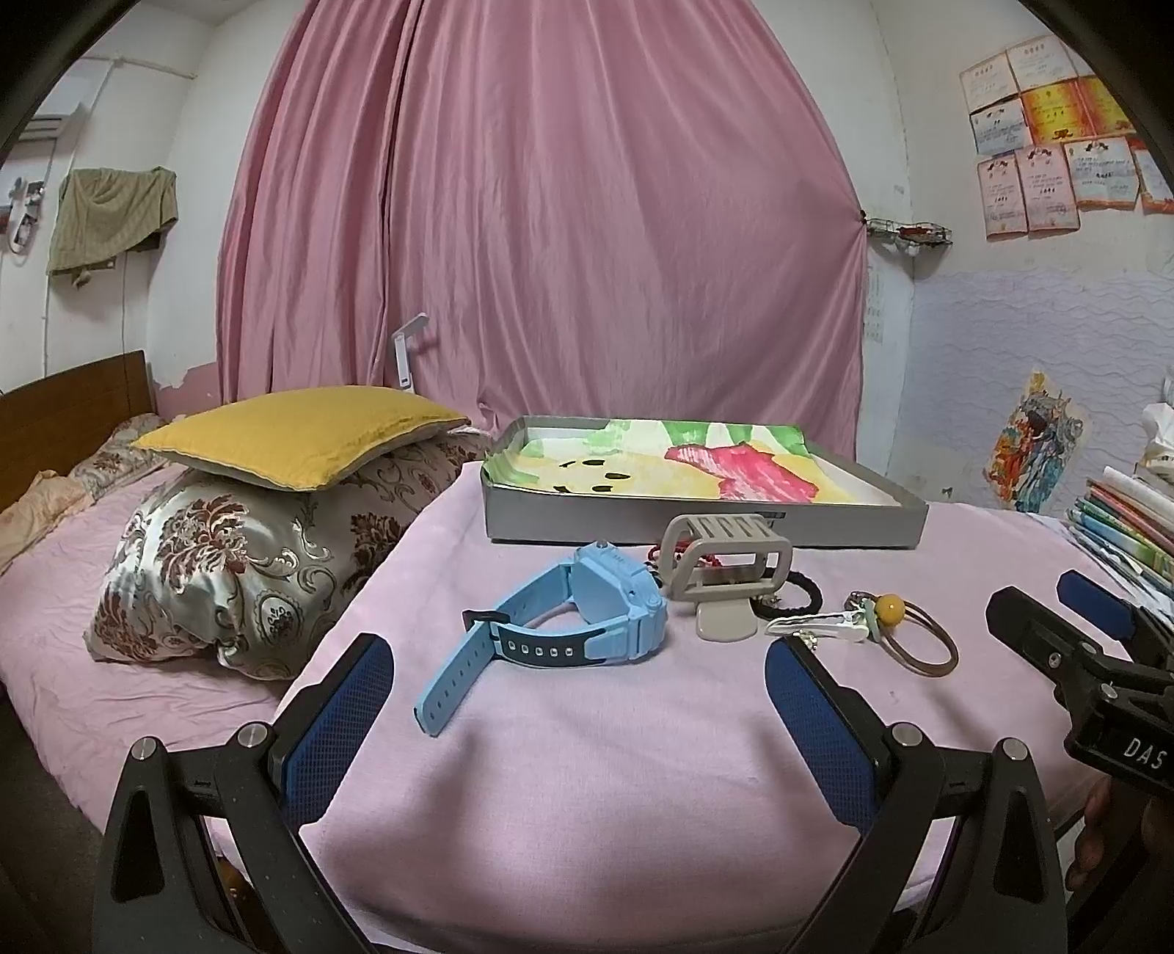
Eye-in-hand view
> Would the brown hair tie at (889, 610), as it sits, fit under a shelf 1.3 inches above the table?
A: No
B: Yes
B
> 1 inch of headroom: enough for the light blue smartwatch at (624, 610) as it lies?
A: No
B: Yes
A
